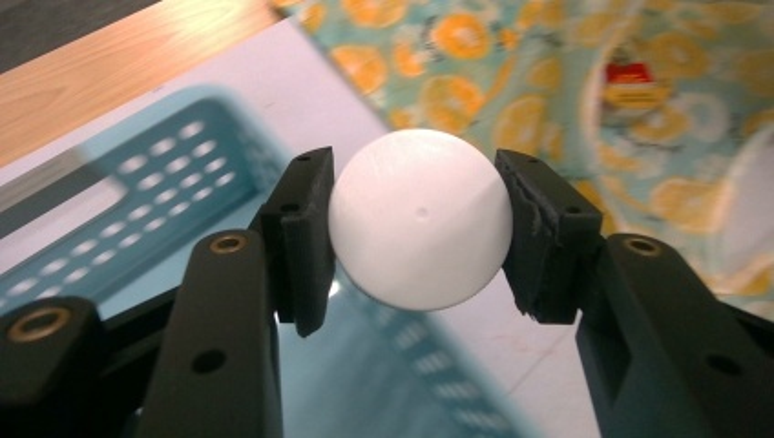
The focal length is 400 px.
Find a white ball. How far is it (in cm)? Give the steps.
Location: (417, 218)
Edge pixels: (331, 220), (512, 220)
Apparent span = 512 - 331 = 181 px
Real span ≈ 3.8 cm
Distance = focal length * real span / apparent span = 400 * 3.8 / 181 = 8.4 cm
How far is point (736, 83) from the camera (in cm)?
31.1
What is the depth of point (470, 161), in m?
0.084
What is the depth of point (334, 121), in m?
0.278
